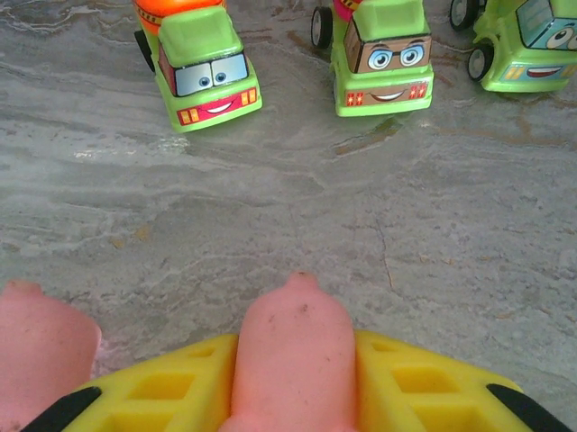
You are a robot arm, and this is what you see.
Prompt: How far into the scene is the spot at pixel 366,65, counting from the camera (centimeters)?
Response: Approximately 9.7 cm

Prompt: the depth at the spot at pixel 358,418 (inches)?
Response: Approximately 3.0 in

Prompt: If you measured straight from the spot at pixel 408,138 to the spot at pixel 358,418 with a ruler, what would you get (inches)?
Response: Approximately 3.3 in

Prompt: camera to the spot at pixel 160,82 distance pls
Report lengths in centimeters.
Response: Approximately 10.2 cm

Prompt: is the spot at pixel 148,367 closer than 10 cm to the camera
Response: Yep

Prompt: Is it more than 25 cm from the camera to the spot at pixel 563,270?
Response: Nope

